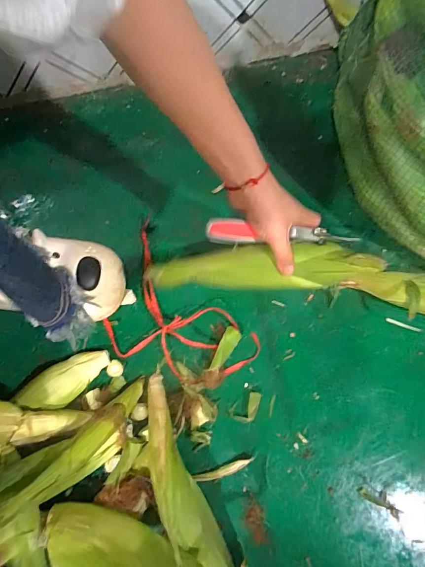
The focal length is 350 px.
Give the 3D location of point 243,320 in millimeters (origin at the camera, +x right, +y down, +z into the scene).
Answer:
(47, 56, 525)

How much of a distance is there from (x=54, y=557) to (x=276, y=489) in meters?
0.27

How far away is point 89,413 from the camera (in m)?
0.46

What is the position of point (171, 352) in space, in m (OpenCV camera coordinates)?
(-0.059, 0.099, 0.500)

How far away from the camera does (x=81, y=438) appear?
40.2 centimetres

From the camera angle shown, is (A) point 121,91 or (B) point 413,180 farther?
(A) point 121,91

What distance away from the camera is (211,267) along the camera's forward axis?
409mm

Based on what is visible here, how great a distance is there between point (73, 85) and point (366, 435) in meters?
0.74

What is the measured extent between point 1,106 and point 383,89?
23.88 inches

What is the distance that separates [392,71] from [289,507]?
55.7 centimetres

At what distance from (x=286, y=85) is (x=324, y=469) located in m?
0.66

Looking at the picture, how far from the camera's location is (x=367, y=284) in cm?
51.4

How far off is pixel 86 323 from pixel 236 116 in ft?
0.85

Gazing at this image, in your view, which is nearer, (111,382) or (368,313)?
(111,382)

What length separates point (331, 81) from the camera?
64.4 cm

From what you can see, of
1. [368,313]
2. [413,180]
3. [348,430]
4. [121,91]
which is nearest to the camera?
[413,180]

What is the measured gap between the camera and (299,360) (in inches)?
20.08

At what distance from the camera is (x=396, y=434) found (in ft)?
1.59

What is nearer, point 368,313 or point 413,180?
point 413,180

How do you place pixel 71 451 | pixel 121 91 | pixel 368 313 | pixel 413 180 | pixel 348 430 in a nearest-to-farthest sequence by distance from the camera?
pixel 71 451
pixel 413 180
pixel 348 430
pixel 368 313
pixel 121 91

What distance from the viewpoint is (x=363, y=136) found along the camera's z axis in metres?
0.51

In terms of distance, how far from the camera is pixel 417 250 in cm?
52.1

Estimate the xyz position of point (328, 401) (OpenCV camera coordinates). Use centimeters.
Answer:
(16.5, 16.8, 49.3)
